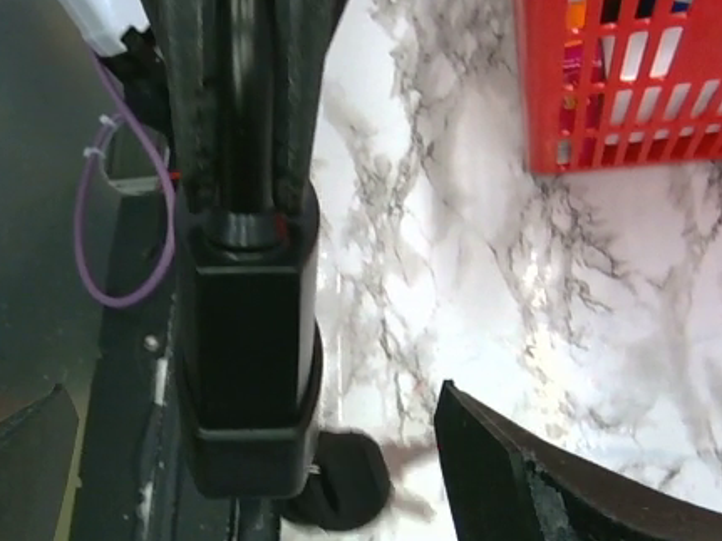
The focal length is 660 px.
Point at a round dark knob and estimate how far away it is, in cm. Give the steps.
Location: (335, 479)
Edge pixels: (322, 528), (369, 438)
Span in the image = √((369 − 322)² + (528 − 438)²) = 102 px
Actual span ≈ 6.4 cm
Depth = focal length × actual span ÷ span in the image = 660 × 6.4 ÷ 102 = 41.4 cm
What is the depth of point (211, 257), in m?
0.097
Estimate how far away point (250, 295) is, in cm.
9.7
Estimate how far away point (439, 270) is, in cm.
47.6
